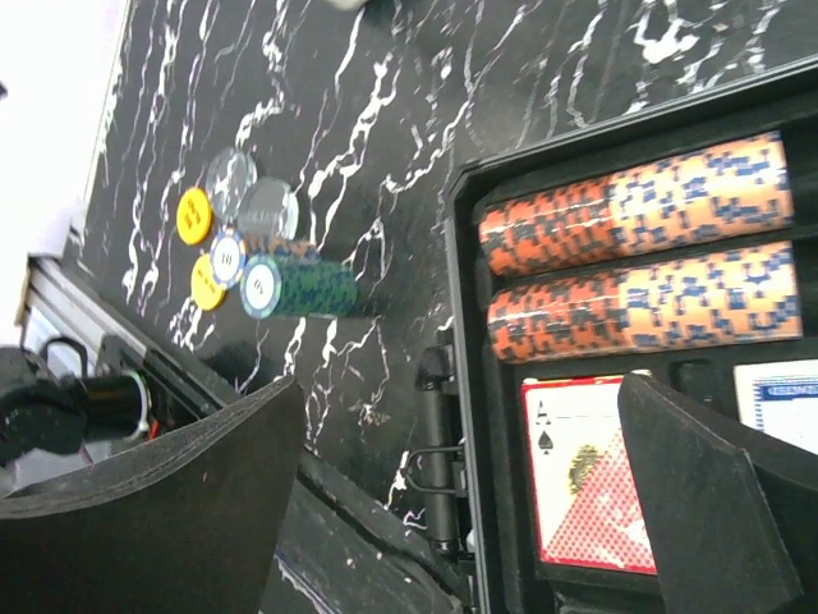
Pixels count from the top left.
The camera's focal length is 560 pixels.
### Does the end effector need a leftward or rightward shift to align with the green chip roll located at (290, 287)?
left

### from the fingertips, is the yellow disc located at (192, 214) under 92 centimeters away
yes

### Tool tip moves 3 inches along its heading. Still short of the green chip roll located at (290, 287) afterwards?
yes

